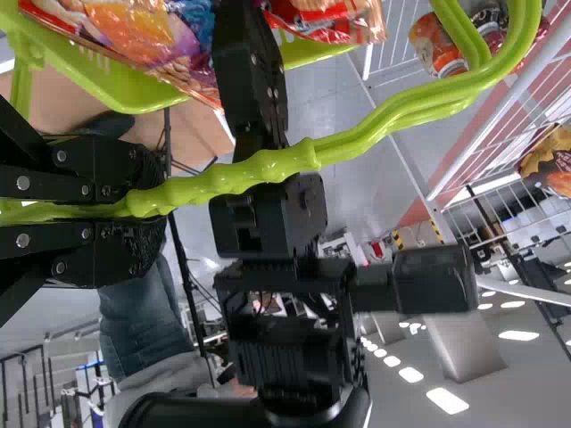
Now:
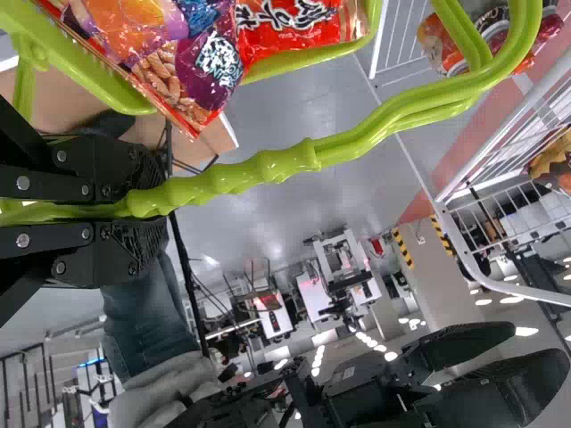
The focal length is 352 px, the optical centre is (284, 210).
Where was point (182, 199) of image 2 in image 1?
moved
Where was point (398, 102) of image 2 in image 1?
moved
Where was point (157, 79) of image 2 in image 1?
moved
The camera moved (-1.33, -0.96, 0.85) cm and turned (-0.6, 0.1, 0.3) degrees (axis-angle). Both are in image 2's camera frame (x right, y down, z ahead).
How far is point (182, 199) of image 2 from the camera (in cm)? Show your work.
Match in image 1: it moved, so can't triangulate
Depth by eye ≈ 16.4 cm
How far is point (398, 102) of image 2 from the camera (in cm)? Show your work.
Match in image 1: it moved, so can't triangulate
Depth by eye ≈ 17.5 cm
